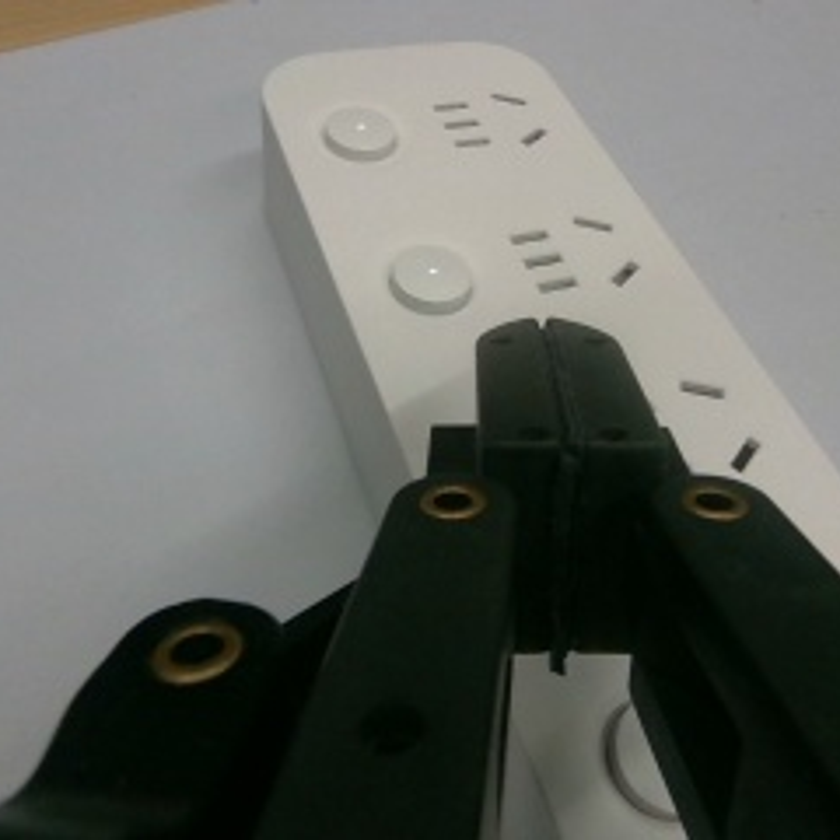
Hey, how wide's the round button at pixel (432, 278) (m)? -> roughly 0.014 m
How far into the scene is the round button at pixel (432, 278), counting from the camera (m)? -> roughly 0.137 m
